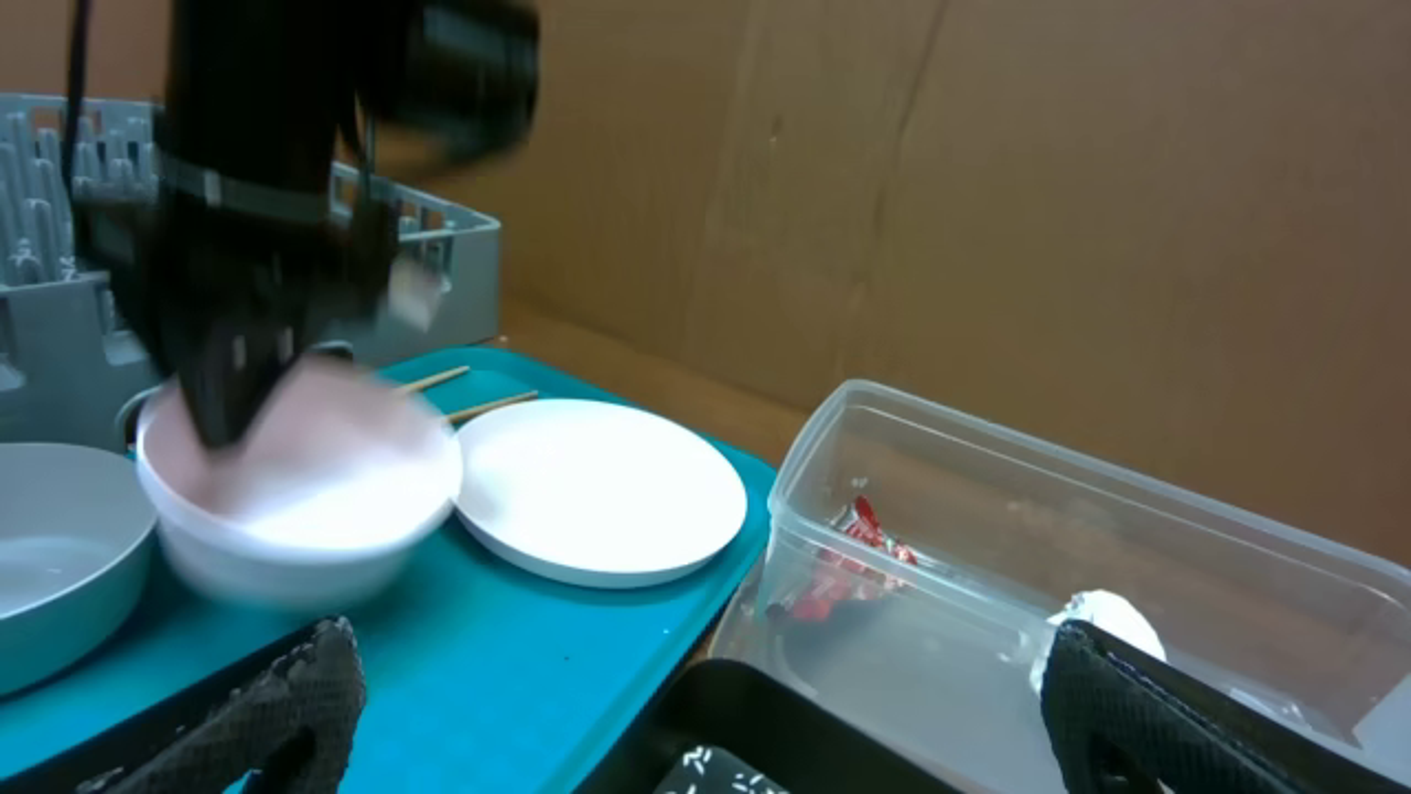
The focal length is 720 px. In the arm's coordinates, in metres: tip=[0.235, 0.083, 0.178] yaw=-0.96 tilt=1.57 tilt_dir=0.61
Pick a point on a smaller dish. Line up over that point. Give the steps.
Smaller dish: pixel (76, 508)
Where the gripper would land: below the picture
Error right in the picture ~ -0.250 m
Error up in the picture ~ 0.196 m
Picture right, in the arm's axes = (cos(yaw), sin(yaw)) = (cos(-0.96), sin(-0.96)) = (0.574, -0.819)
Picture up, in the arm's axes = (-sin(yaw), cos(yaw)) = (0.819, 0.574)
Move = error right * picture right + error up * picture up = -0.250 * (0.574, -0.819) + 0.196 * (0.819, 0.574) = (0.017, 0.317) m
Target = tip + move = (0.235, 0.083) + (0.017, 0.317) = (0.252, 0.400) m
Distance to move = sqrt(0.017**2 + 0.317**2) = 0.317 m
Lined up before moving (within 0.02 m)? 0.317 >= 0.02, so no
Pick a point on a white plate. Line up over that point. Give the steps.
White plate: pixel (605, 503)
Where the gripper would land: below the picture
Error right in the picture ~ -0.019 m
Error up in the picture ~ 0.301 m
Picture right, in the arm's axes = (cos(yaw), sin(yaw)) = (cos(-0.96), sin(-0.96)) = (0.574, -0.819)
Picture up, in the arm's axes = (-sin(yaw), cos(yaw)) = (0.819, 0.574)
Move = error right * picture right + error up * picture up = -0.019 * (0.574, -0.819) + 0.301 * (0.819, 0.574) = (0.236, 0.188) m
Target = tip + move = (0.235, 0.083) + (0.236, 0.188) = (0.471, 0.271) m
Distance to move = sqrt(0.236**2 + 0.188**2) = 0.302 m
Lined up before moving (within 0.02 m)? 0.302 >= 0.02, so no
